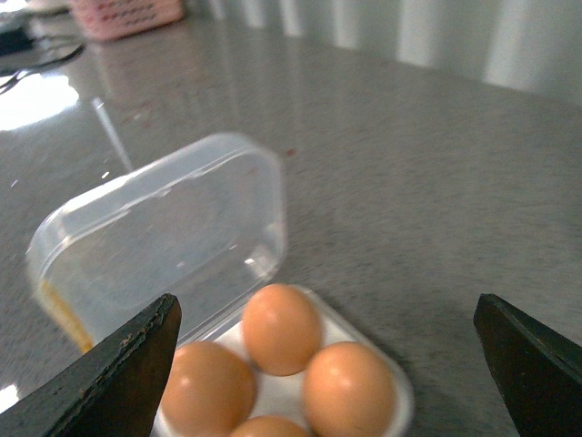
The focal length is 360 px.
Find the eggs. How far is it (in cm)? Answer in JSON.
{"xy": [280, 326], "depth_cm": 18.0}
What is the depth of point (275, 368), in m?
0.180
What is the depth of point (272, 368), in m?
0.180
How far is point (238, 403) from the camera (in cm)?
16.4
